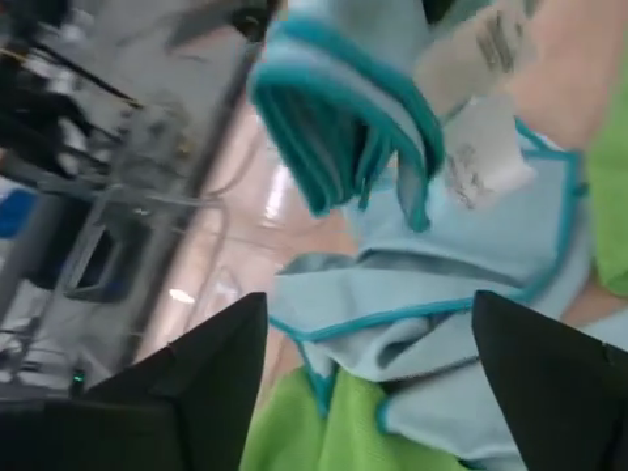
Relative to the camera, point (50, 318) sits at a depth of 267.2 cm.
The additional distance from the camera to point (301, 340), beyond point (484, 304), is 20.5 cm.
In the real scene, point (140, 93) and point (611, 155) are separated by 379.4 cm, point to point.
Of point (300, 444) and point (140, 93), the one with the larger depth is point (140, 93).
